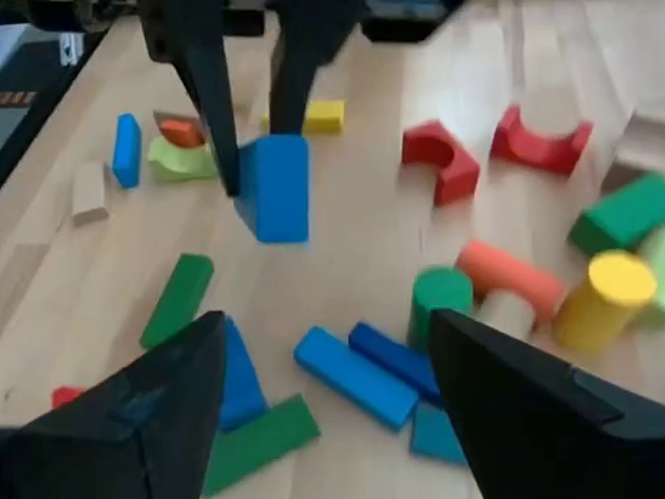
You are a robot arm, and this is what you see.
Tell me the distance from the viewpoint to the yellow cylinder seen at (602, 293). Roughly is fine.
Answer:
232 mm.
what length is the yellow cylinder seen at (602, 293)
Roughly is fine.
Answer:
67 mm.
